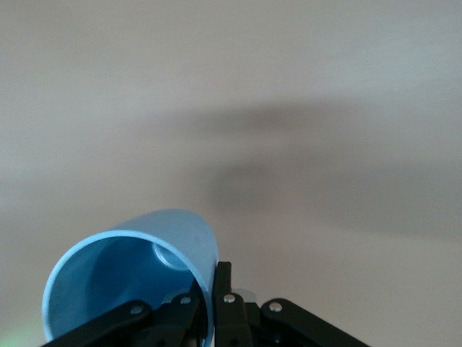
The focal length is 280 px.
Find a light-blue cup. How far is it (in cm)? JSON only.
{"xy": [148, 259], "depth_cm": 20.6}
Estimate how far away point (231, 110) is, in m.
0.317
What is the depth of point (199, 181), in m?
0.357
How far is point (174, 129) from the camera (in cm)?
34.9
